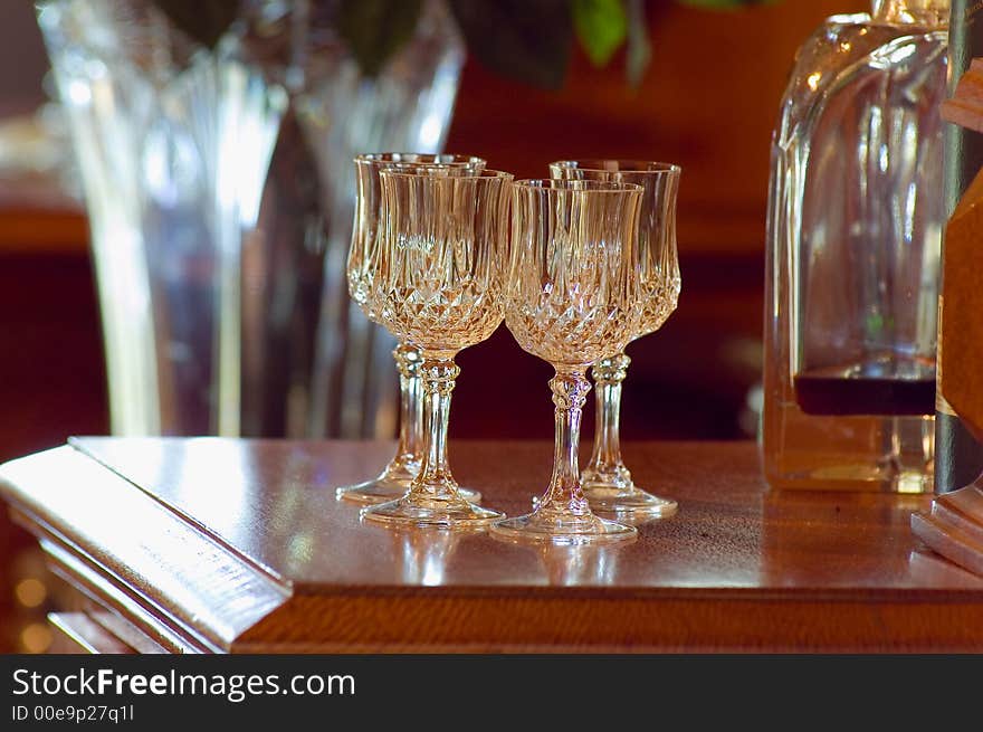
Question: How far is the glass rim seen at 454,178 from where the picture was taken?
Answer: 88.8 cm from the camera.

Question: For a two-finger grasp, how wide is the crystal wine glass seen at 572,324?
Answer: Close to 4.4 cm.

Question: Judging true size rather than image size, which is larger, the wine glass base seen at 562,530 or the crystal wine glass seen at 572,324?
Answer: It'd be the crystal wine glass.

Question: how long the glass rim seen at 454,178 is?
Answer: It's 4.6 cm long.

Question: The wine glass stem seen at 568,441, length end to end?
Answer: I'd say 4.9 cm.

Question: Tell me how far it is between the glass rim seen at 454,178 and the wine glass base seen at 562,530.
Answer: That's roughly 12.5 cm.

